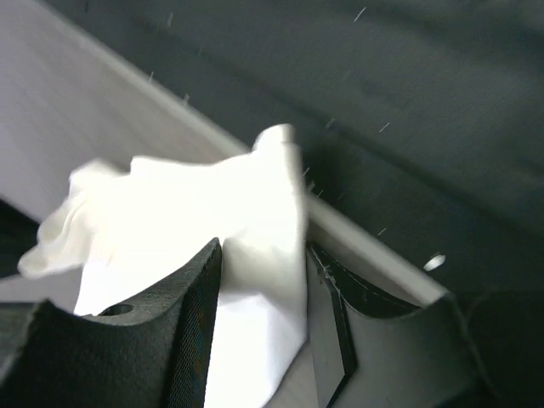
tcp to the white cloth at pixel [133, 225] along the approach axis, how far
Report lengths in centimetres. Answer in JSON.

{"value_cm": 4.4}

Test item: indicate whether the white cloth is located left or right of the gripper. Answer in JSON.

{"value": "left"}

